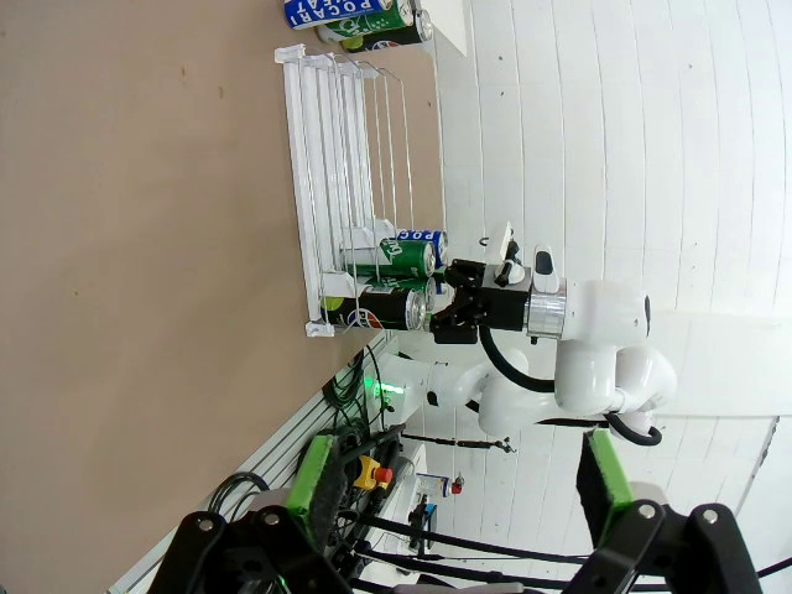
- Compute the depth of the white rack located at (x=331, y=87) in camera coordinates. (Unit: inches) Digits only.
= 23.4
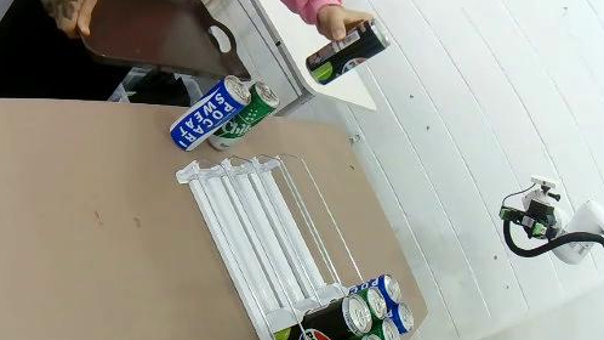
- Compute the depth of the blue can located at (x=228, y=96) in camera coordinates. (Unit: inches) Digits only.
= 23.6
